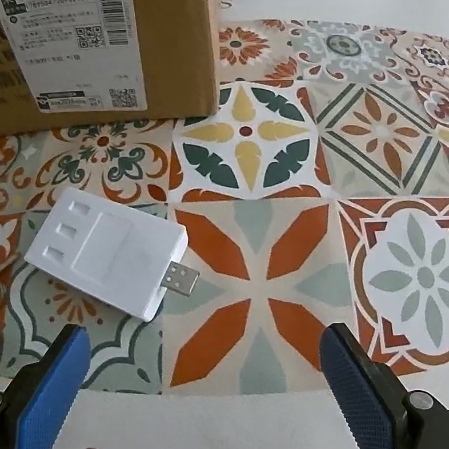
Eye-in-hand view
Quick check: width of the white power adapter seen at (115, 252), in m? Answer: That'd be about 0.048 meters.
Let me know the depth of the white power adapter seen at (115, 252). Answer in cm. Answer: The white power adapter seen at (115, 252) sits about 16.5 centimeters away.
